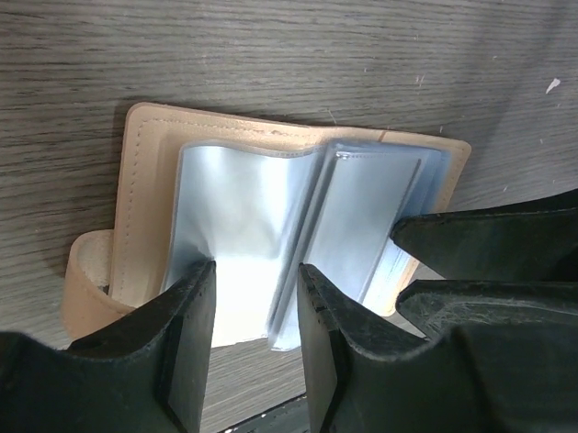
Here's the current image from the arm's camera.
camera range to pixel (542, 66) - 20.4 centimetres
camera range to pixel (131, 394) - 5.3 centimetres
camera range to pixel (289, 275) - 16.8 centimetres
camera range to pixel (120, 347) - 6.7 centimetres
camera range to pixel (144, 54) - 10.1 centimetres
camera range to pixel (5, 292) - 11.2 centimetres
